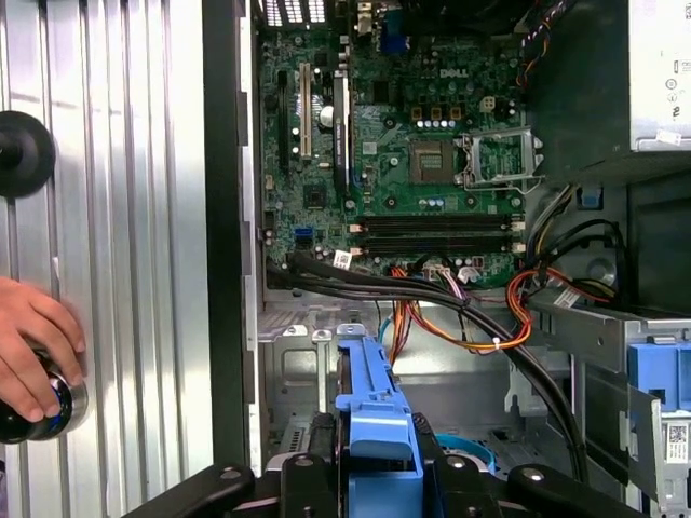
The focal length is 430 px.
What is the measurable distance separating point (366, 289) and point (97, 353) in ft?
0.931

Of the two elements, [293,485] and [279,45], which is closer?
[293,485]

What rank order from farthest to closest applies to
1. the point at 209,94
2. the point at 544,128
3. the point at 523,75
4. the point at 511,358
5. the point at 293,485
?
the point at 523,75, the point at 544,128, the point at 511,358, the point at 209,94, the point at 293,485

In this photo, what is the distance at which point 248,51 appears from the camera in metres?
0.251

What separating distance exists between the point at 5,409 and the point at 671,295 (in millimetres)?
577

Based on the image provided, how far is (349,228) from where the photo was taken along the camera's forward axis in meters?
0.399

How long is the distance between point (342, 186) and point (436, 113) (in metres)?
0.132

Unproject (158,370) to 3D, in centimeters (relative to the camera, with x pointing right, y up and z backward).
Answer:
(-18.5, -10.5, -42.0)

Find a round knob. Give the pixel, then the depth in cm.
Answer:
(58, 408), 38.4 cm

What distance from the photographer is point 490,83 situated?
0.399 m

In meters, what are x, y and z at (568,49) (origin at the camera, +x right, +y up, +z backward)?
(0.173, 0.167, -0.329)

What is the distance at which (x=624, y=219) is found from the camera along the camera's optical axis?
1.345 ft

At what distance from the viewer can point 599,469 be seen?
0.290m

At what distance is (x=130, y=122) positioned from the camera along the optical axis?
41.5 cm

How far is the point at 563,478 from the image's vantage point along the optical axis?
10.4cm

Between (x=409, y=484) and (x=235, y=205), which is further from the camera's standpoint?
(x=235, y=205)

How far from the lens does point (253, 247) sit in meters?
0.253

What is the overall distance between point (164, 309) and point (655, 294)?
457 mm
